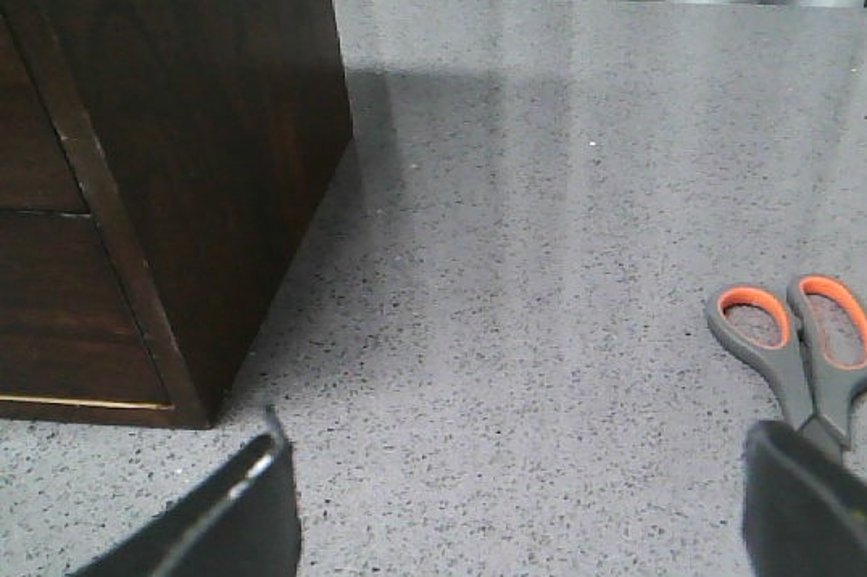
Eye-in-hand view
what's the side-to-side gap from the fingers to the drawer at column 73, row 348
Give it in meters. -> left 0.174 meters
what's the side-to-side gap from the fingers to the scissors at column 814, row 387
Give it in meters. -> right 0.131 meters
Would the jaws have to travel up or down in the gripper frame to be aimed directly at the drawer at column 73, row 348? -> down
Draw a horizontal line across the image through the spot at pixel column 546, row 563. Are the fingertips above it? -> yes
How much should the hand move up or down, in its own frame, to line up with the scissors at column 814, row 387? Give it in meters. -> down 0.102 meters
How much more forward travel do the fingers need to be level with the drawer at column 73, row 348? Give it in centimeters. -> around 18.5 centimeters
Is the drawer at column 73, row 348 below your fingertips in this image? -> no
